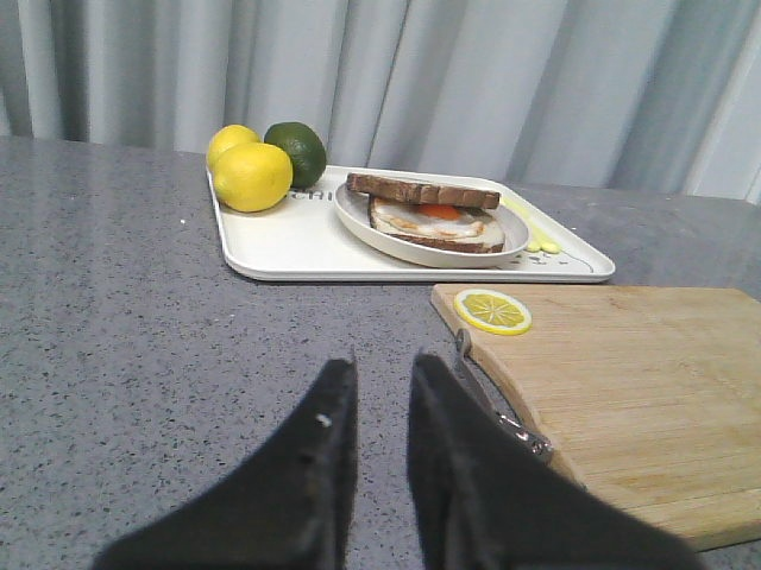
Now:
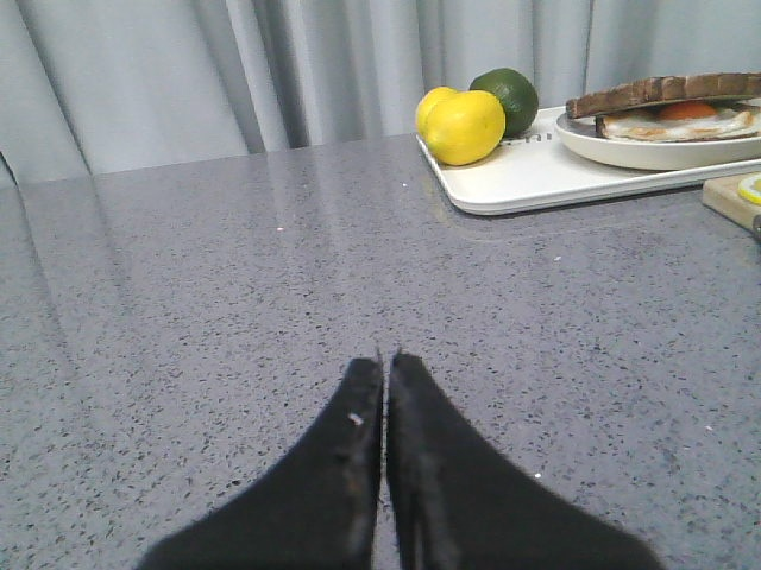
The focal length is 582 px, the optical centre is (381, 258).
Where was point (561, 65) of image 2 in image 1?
[354, 127]
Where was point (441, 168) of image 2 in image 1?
[224, 212]
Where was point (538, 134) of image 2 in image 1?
[321, 191]
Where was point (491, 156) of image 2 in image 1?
[274, 208]
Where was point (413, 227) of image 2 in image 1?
[180, 279]
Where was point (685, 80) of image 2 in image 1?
[439, 189]
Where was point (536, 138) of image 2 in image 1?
[319, 195]
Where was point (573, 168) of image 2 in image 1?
[342, 240]
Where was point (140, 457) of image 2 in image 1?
out of view
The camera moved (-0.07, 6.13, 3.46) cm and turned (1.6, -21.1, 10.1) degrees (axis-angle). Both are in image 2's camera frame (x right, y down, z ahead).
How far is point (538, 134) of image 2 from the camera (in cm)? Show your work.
Match in image 1: (321, 191)
Lens distortion: small
With the camera's turn undone = (321, 191) rotated by (-1.6, 21.1, -10.1) degrees = (528, 198)
Parallax in y = 198 − 134 = 64 px
Pixels from centre = 198 − 258 = -60 px
Depth = (focal length × move down − pixels from centre × move ahead) / parallax = (582 × 6.13 − (-60) × 3.46) / 64 = (3567.66 − (-207.6)) / 64 = 3775.26 / 64 = 59.0 cm
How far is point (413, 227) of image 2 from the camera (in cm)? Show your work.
Match in image 1: (180, 279)
Lens distortion: small
With the camera's turn undone = (180, 279) rotated by (-1.6, 21.1, -10.1) degrees = (408, 309)
Parallax in y = 309 − 227 = 82 px
Pixels from centre = 309 − 258 = 51 px
Depth = (focal length × move down − pixels from centre × move ahead) / parallax = (582 × 6.13 − 51 × 3.46) / 82 = (3567.66 − 176.46) / 82 = 3391.2 / 82 = 41.4 cm
